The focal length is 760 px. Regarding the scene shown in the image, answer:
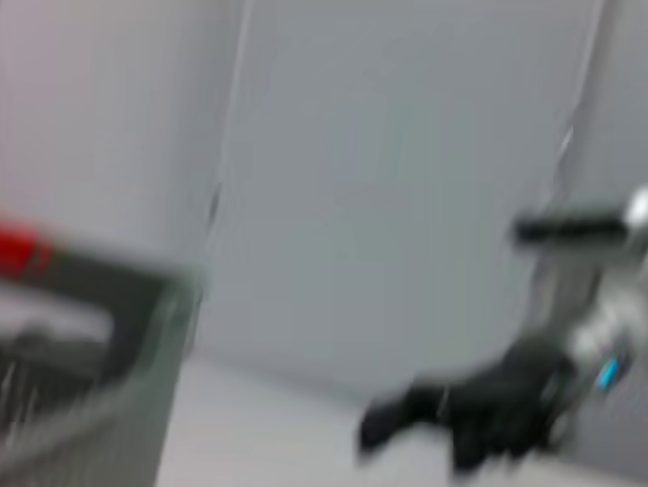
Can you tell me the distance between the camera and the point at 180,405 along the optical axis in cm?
71.8

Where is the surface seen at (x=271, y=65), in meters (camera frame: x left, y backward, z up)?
(0.064, -0.926, 0.216)

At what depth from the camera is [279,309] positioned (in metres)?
0.946

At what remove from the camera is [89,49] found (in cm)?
67.4

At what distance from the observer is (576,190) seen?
85.9 cm

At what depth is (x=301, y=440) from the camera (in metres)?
0.690

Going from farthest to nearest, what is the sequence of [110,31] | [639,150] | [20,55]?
[639,150] → [110,31] → [20,55]

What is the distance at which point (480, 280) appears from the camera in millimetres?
888

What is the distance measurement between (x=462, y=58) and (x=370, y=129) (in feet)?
0.433

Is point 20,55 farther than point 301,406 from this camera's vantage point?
No

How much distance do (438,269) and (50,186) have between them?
448 millimetres

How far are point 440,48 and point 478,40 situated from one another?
0.144ft

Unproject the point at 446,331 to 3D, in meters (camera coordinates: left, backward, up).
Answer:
(-0.145, -0.901, -0.105)

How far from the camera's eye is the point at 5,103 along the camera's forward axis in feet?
1.950

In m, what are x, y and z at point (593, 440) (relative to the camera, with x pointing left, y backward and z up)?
(-0.310, -0.879, -0.226)

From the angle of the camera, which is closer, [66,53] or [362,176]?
[66,53]

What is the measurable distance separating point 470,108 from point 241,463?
1.584 feet

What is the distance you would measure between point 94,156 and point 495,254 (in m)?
0.455

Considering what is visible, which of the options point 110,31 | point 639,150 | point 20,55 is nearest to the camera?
point 20,55

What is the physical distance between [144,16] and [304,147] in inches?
10.16

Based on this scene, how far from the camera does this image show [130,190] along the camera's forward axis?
0.774 metres

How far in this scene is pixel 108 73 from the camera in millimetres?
705

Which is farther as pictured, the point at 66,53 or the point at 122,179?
the point at 122,179
